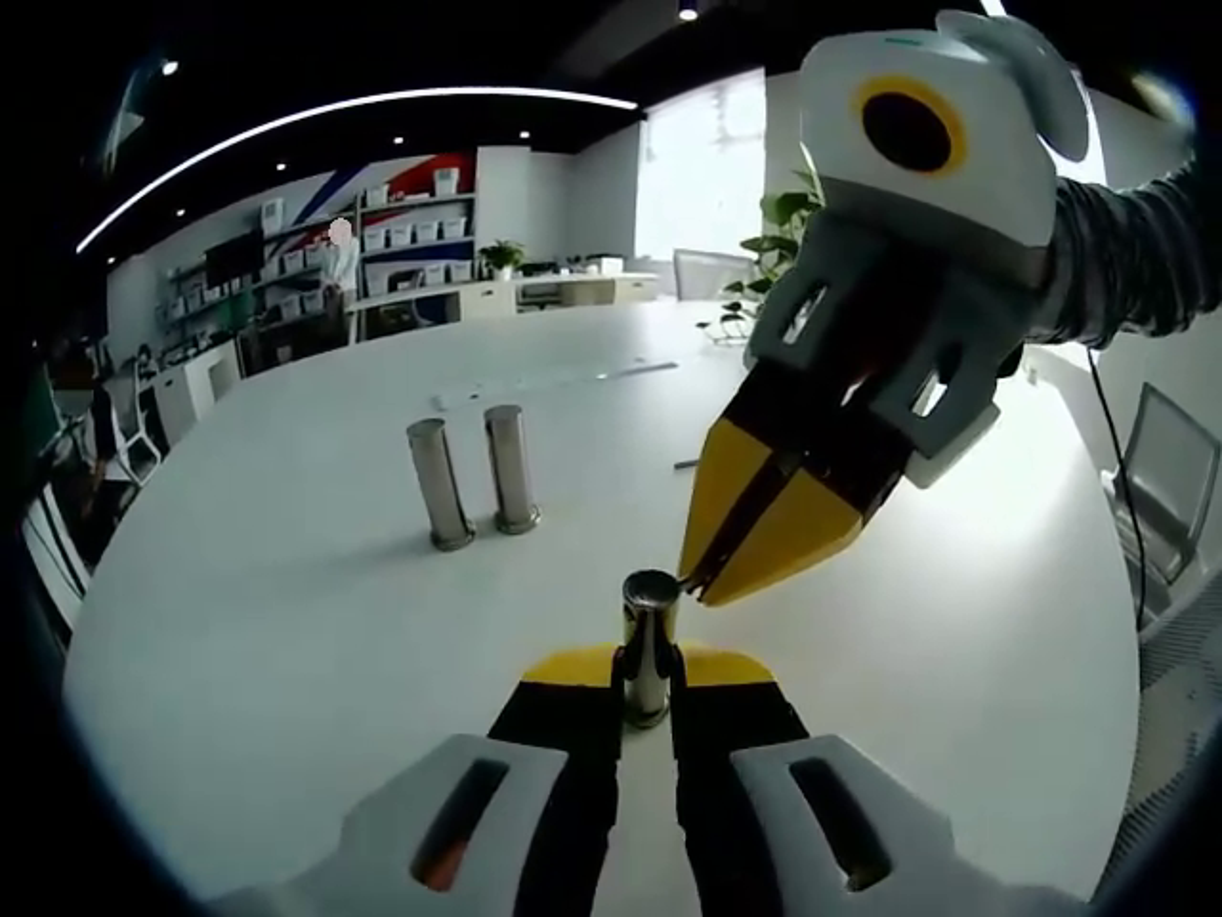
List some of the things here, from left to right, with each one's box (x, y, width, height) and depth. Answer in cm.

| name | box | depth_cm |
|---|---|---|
| white storage bin | [302, 290, 21, 25] | 340.2 |
| white storage bin | [363, 225, 23, 27] | 356.2 |
| white storage bin | [414, 220, 25, 23] | 388.4 |
| white storage bin | [433, 168, 27, 29] | 369.5 |
| white storage bin | [449, 262, 23, 21] | 430.8 |
| green potted plant | [479, 241, 46, 40] | 282.4 |
| gray mesh chair | [674, 248, 80, 52] | 155.6 |
| green potted plant | [720, 170, 103, 155] | 64.3 |

